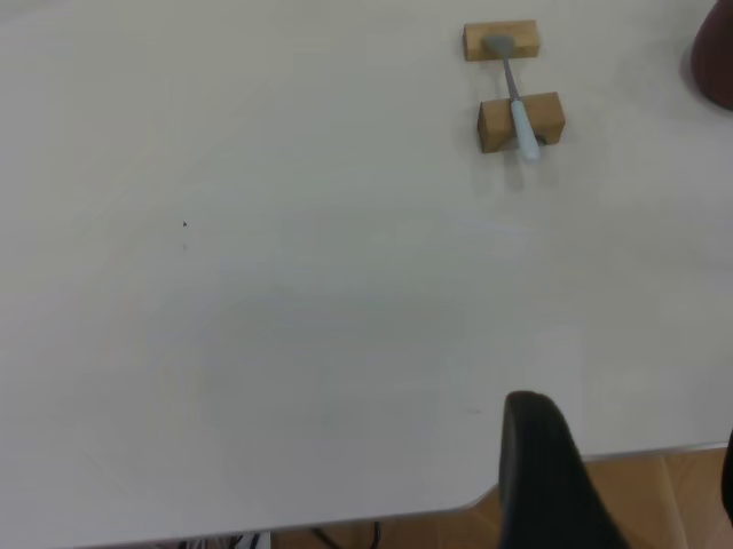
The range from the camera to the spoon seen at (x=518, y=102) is 54 centimetres.
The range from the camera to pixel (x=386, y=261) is 52 centimetres.
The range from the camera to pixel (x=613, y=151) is 56 centimetres.
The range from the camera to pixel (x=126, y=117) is 59 centimetres.
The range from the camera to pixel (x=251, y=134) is 57 centimetres.
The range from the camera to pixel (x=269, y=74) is 60 centimetres.
